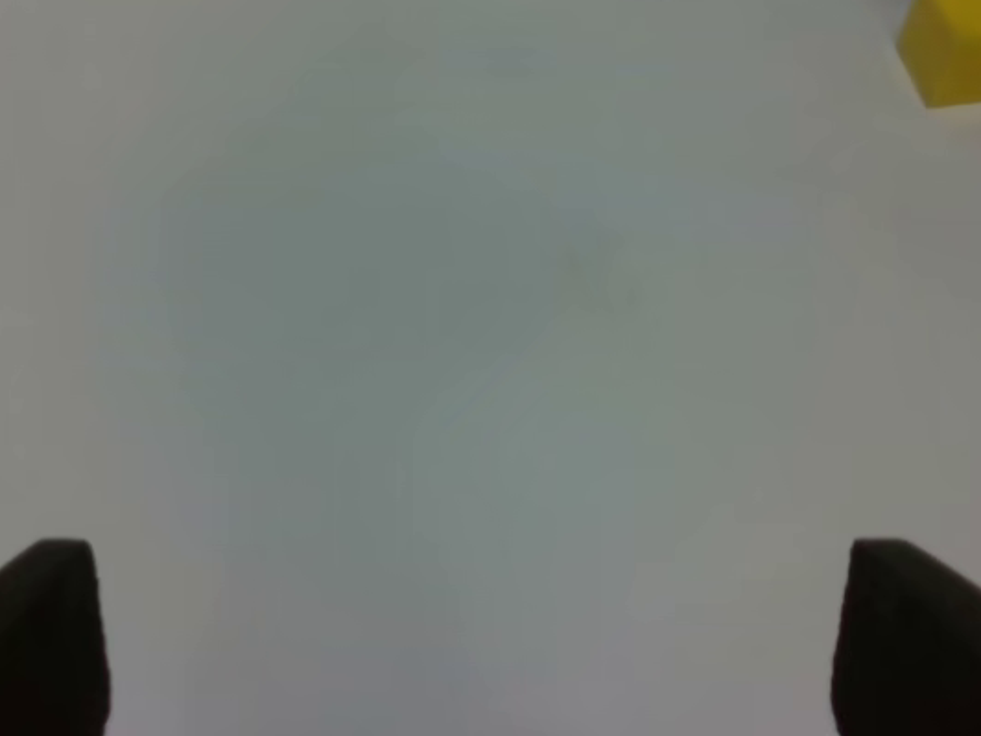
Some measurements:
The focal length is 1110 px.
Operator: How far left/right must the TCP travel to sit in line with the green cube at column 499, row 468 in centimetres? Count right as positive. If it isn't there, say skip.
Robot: skip
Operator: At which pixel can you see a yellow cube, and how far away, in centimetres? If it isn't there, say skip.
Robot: column 965, row 34, 46.7 centimeters
